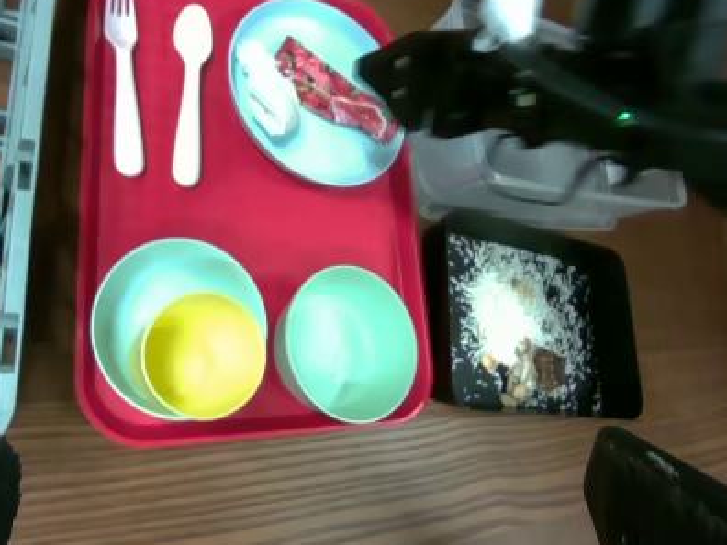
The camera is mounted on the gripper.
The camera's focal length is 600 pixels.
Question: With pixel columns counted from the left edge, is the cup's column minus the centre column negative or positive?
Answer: Negative.

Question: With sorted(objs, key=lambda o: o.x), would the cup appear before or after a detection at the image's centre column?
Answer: Before.

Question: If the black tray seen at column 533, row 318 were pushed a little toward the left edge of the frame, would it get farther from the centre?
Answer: No.

